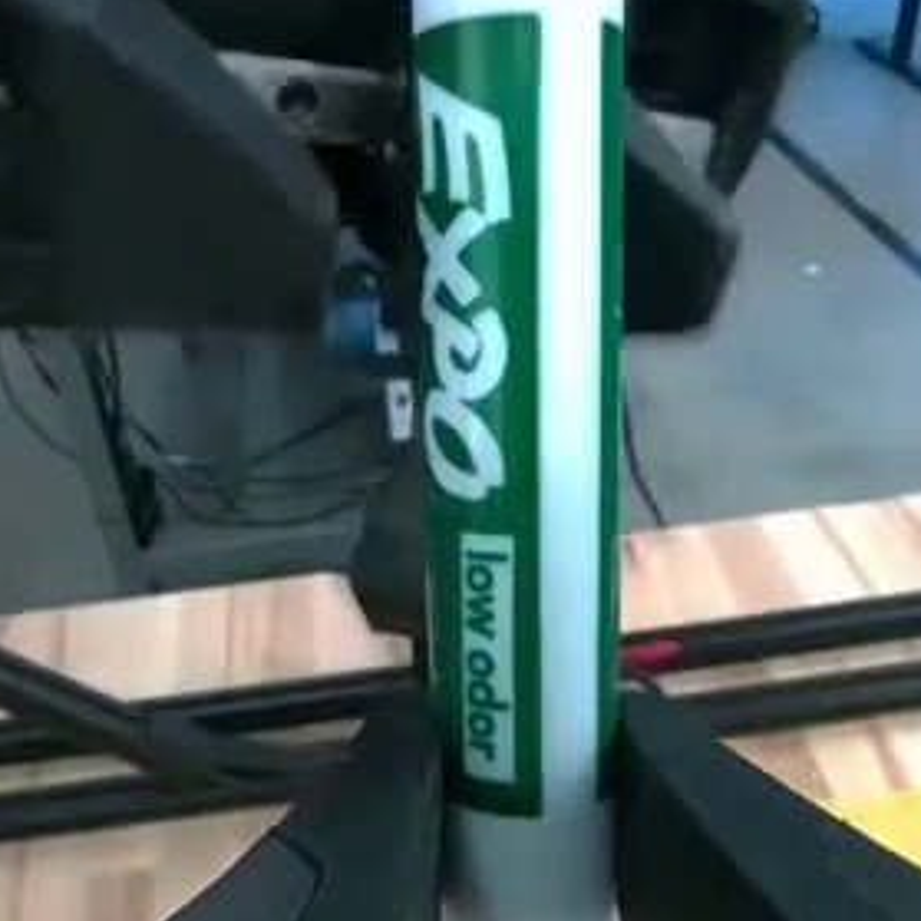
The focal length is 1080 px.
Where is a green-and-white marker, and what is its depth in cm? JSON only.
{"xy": [516, 34], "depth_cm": 8.3}
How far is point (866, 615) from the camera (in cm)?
63.1
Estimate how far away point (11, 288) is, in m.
0.118
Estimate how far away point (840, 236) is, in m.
3.102
